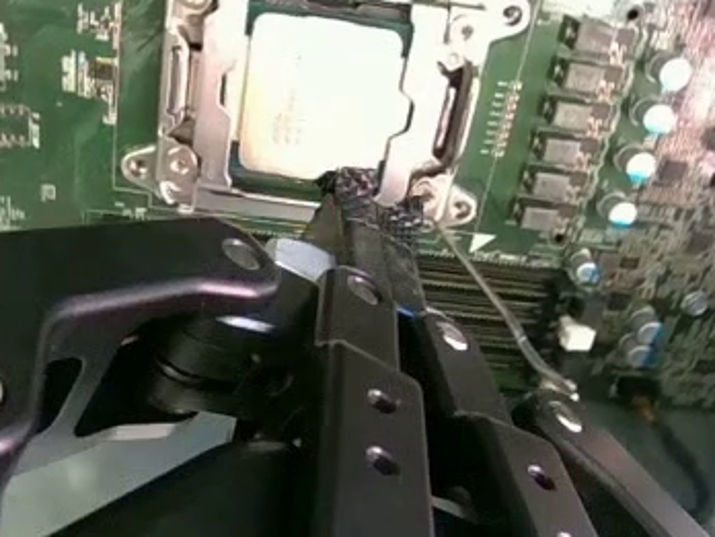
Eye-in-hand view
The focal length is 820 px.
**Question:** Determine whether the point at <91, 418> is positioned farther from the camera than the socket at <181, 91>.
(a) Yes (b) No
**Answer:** (b) No

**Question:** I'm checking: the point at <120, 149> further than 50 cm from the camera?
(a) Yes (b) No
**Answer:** (b) No

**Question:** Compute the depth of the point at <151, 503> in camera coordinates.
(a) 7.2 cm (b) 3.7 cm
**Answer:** (a) 7.2 cm

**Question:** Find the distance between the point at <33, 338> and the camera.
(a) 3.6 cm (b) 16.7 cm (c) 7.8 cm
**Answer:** (c) 7.8 cm

